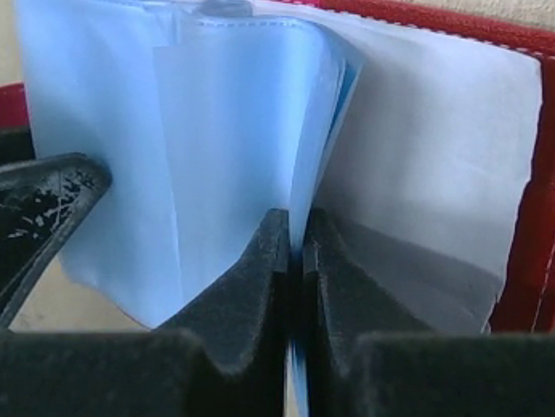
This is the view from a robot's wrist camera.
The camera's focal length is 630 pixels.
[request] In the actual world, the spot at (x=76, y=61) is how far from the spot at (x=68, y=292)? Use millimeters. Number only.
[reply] 120
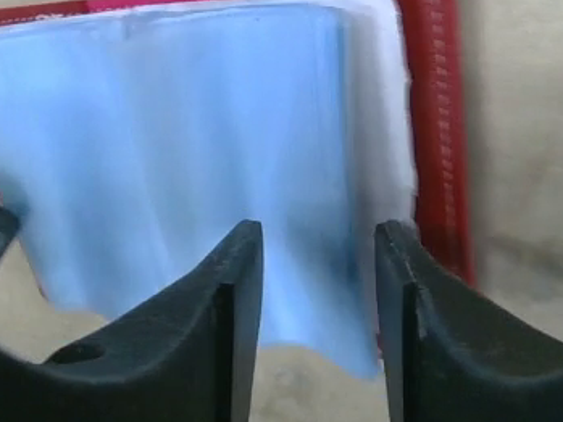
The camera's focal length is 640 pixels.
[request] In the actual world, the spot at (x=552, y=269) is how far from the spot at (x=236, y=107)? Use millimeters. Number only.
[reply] 83
